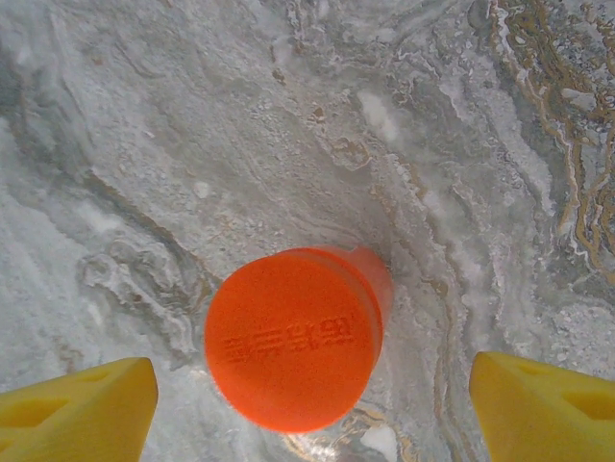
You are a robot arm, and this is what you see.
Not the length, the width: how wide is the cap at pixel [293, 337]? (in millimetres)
51mm wide.

